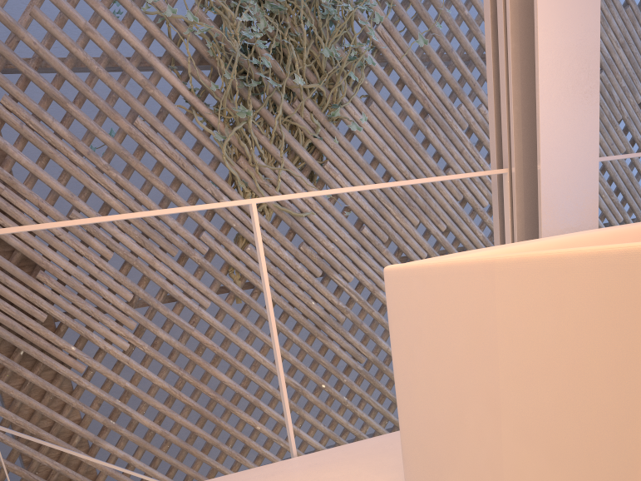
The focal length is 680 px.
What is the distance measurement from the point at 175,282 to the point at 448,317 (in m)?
1.96

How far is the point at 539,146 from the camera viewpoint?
59.8 inches

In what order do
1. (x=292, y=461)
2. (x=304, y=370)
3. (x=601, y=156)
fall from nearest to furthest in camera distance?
(x=292, y=461) → (x=304, y=370) → (x=601, y=156)

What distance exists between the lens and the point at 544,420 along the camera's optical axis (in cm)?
76

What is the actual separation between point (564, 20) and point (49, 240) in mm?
1744

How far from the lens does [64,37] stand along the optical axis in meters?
2.65

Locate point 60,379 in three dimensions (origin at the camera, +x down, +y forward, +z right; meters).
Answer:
(0.48, 2.54, -0.96)

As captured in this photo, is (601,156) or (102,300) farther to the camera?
(601,156)

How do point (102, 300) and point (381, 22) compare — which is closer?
point (102, 300)

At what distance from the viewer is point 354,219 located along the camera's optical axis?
469 centimetres

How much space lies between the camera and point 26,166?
2.54 meters

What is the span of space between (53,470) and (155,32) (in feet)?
5.10

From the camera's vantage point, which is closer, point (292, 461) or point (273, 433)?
point (292, 461)

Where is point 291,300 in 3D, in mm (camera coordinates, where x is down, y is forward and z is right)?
(231, 2977, -121)

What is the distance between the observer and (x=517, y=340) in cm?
80

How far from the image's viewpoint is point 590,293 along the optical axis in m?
0.70

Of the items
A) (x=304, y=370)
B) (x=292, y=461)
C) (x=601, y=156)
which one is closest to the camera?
(x=292, y=461)

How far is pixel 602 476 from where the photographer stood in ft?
2.22

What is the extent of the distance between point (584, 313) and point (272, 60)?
8.05 feet

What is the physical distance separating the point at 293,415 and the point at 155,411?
0.89 m

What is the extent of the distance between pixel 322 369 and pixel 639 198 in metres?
2.02

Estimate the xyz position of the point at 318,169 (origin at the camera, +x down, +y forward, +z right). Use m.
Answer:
(-0.26, 3.09, -0.01)

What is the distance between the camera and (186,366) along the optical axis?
2.79 metres
